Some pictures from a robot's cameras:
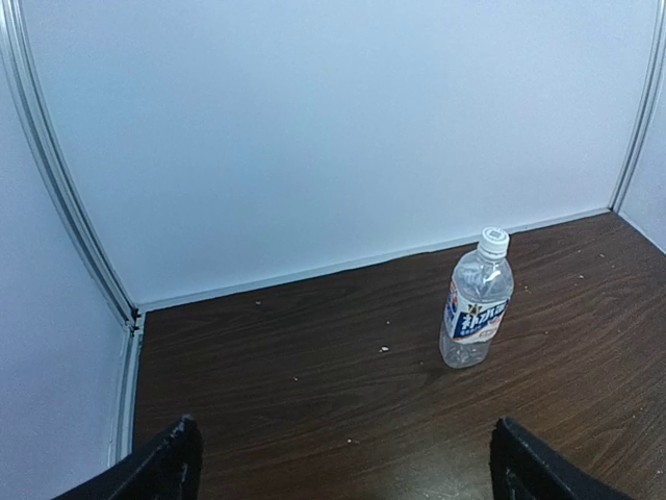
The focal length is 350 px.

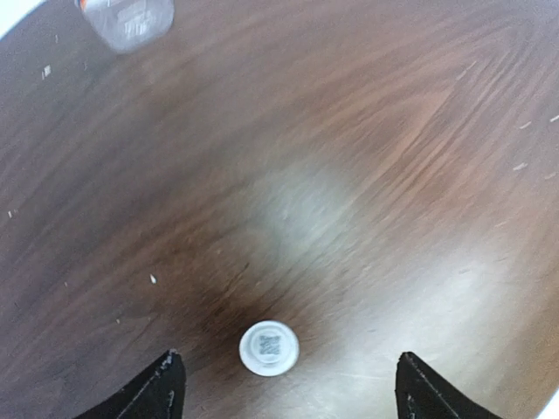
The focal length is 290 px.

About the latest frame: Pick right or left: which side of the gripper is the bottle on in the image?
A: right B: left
B

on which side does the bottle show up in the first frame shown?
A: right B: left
A

